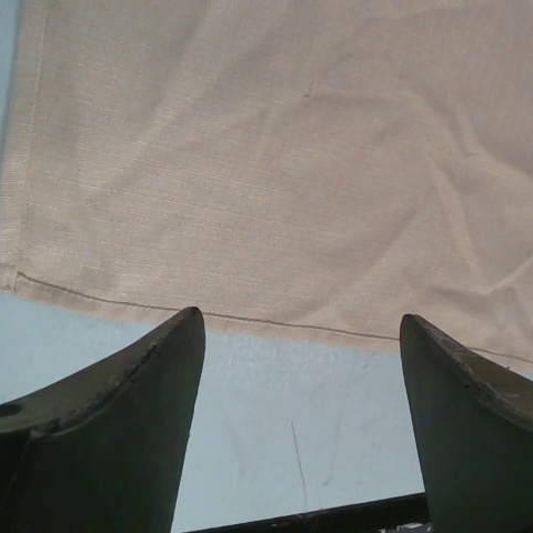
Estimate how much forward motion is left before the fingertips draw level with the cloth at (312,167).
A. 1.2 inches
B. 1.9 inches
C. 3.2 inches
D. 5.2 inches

D

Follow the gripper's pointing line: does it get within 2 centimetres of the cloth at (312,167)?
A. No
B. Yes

A

